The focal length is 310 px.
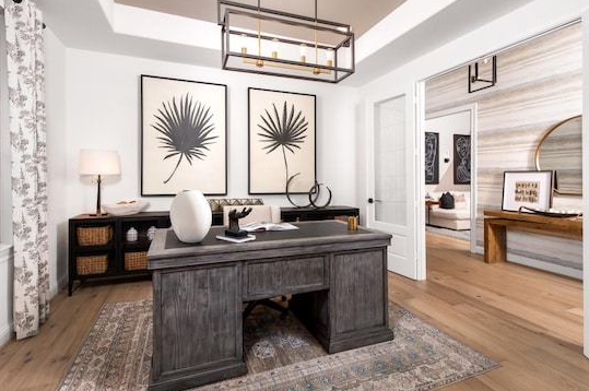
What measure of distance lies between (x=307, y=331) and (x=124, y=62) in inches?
137

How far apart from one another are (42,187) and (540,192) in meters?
5.39

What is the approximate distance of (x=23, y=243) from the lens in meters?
2.18

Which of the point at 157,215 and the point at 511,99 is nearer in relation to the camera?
the point at 157,215

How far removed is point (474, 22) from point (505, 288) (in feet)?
8.74

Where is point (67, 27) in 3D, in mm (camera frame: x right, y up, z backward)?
(-2160, 1593, -2778)

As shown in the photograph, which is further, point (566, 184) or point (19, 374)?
point (566, 184)

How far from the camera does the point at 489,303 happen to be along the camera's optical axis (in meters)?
2.98

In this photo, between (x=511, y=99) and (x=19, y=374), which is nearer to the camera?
(x=19, y=374)

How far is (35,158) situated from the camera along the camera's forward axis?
7.43ft

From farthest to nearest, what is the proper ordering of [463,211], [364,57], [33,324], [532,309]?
1. [463,211]
2. [364,57]
3. [532,309]
4. [33,324]

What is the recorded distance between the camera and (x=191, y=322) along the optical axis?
169cm

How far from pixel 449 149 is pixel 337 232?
668cm

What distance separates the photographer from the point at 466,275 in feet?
12.5

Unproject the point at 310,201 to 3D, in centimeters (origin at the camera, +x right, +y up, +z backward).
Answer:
(21, -7, -414)

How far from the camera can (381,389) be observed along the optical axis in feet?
5.70

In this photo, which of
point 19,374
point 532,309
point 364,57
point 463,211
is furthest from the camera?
point 463,211

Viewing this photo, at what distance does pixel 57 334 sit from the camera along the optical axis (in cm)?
225

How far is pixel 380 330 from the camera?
2.20 metres

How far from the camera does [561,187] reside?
394cm

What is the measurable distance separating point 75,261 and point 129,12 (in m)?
2.55

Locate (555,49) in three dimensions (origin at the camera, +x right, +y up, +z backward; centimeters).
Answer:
(316, 178, -382)

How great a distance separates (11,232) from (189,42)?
2364 millimetres
